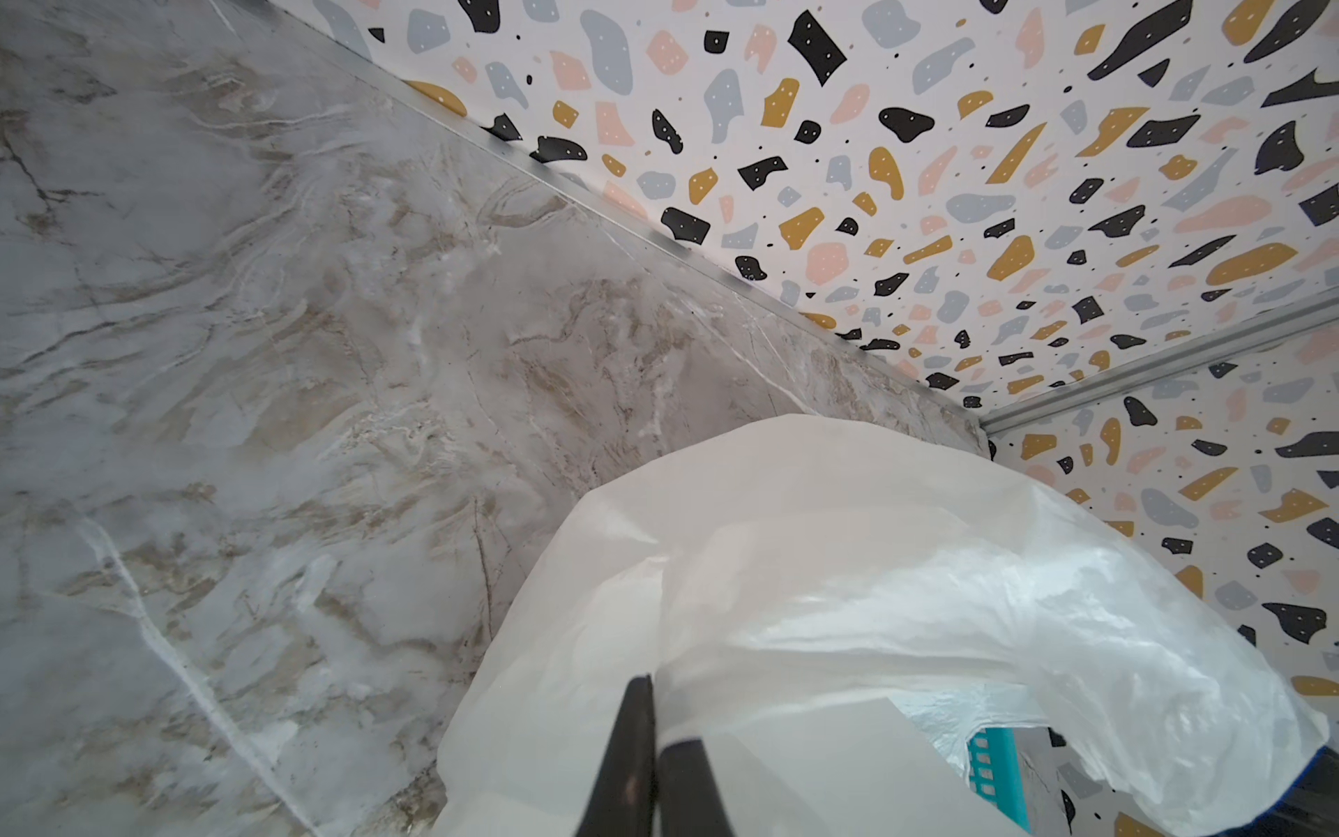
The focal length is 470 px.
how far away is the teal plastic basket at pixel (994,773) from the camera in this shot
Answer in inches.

about 15 in

